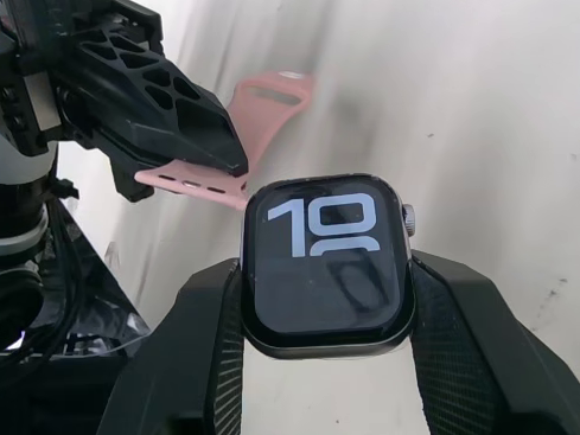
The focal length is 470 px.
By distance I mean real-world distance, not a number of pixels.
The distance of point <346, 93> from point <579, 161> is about 0.104 meters.
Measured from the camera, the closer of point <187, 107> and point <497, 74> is point <187, 107>.
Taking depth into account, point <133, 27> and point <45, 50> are 0.036 meters apart.
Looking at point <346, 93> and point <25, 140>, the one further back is point <346, 93>.
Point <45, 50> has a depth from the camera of 0.129 meters.
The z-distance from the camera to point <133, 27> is 0.157 meters.
